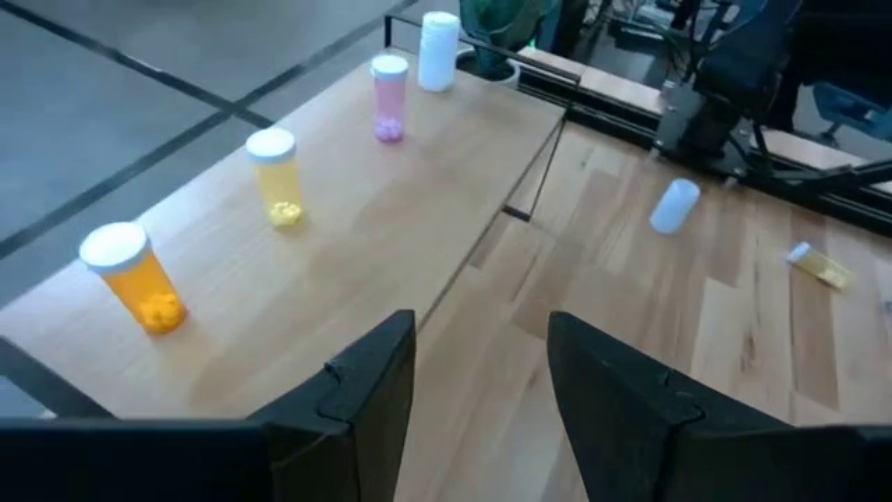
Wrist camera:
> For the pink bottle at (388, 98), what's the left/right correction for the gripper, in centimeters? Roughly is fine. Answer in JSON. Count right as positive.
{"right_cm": -6}
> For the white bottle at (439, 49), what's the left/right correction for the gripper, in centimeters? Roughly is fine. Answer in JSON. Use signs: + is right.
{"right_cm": -2}
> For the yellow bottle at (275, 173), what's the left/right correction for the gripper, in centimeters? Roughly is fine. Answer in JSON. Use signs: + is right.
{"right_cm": -11}
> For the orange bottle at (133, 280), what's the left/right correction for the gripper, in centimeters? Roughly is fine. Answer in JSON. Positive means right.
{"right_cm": -16}
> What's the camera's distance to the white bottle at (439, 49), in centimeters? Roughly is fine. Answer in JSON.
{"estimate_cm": 39}
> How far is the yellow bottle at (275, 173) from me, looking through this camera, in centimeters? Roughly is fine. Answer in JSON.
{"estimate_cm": 26}
